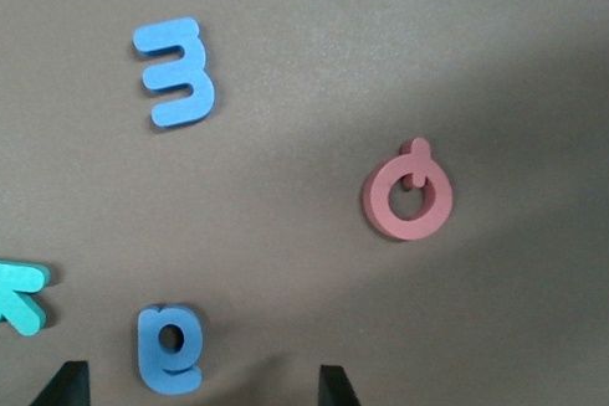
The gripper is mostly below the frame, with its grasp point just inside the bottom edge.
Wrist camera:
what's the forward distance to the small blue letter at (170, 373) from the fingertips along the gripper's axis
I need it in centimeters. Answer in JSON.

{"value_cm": 1.7}

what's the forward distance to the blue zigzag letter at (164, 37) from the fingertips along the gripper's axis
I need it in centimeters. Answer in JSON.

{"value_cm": 1.9}

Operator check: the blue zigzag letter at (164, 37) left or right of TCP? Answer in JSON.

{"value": "left"}

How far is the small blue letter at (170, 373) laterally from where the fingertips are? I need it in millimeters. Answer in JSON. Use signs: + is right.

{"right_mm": -13}

